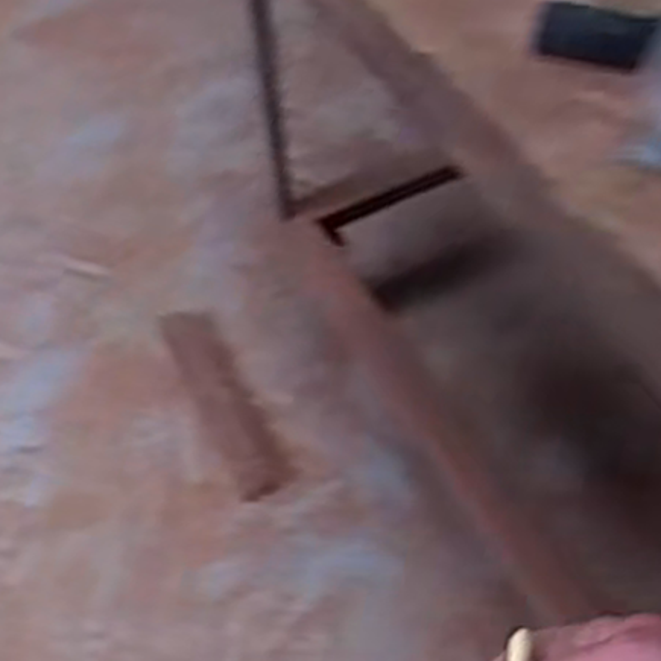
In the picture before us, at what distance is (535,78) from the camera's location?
1082 mm

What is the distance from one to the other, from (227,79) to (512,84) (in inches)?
44.86

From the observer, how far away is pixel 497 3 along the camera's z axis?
1.142 m

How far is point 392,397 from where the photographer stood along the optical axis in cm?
170.5

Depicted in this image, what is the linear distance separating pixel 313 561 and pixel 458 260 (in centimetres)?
53.8

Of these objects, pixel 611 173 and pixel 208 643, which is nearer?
pixel 611 173

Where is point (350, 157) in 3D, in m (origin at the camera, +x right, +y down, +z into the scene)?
(0.033, -0.297, 2.048)

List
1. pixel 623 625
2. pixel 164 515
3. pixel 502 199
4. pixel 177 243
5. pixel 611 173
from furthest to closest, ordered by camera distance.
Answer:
1. pixel 177 243
2. pixel 164 515
3. pixel 502 199
4. pixel 611 173
5. pixel 623 625

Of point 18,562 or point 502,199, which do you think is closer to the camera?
point 502,199

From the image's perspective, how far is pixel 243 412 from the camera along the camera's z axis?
1.752 m

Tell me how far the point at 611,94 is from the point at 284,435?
2.649 feet

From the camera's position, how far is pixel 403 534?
5.256 ft

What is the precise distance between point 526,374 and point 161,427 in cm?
53.3

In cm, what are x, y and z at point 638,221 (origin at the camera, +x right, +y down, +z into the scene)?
(24.7, -8.8, 96.7)

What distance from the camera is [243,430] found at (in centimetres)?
173.3

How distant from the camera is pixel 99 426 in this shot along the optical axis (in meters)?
1.760

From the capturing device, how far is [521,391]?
1.645 m

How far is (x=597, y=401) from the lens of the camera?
1.604 metres

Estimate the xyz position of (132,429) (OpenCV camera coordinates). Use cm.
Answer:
(-29.2, 14.6, 175.1)

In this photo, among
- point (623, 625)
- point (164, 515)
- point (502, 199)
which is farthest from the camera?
point (164, 515)

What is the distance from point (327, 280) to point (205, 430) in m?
0.286

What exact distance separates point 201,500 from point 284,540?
5.32 inches

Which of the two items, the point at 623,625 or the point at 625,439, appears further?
the point at 625,439
